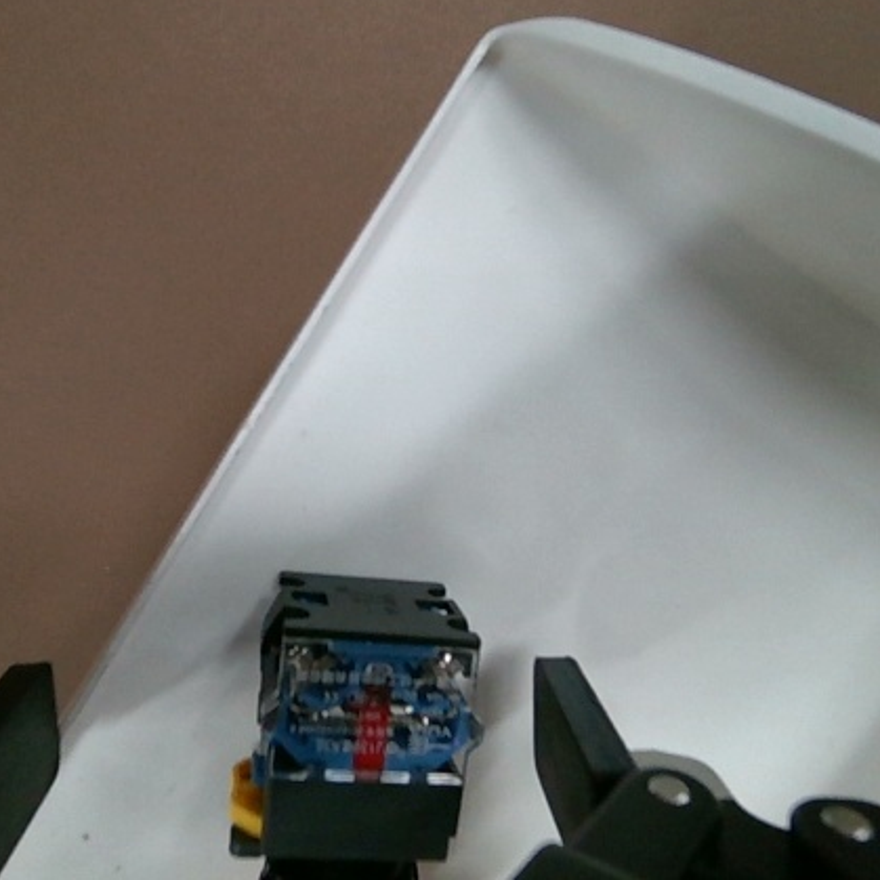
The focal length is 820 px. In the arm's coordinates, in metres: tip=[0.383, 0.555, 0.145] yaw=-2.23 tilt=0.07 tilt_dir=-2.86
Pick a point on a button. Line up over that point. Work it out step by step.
Button: pixel (368, 696)
Spot straight below the gripper: (296, 675)
Gap right in the picture ~ 0.012 m
Gap up in the picture ~ 0.011 m (as if seen from straight overhead; perspective puts the point's pixel below the landing spot)
Picture right, in the arm's axes = (cos(yaw), sin(yaw)) = (cos(-2.23), sin(-2.23)) = (-0.612, -0.790)
Picture up, in the arm's axes = (-sin(yaw), cos(yaw)) = (0.790, -0.612)
Move = gap right * picture right + gap up * picture up = 0.012 * (-0.612, -0.790) + 0.011 * (0.790, -0.612) = (0.001, -0.016) m
New position = tip + move = (0.383, 0.555) + (0.001, -0.016) = (0.384, 0.539) m
Distance to move = sqrt(0.001**2 + (-0.016)**2) = 0.016 m
Lined up before moving (within 0.02 m)? 0.016 < 0.02, so yes
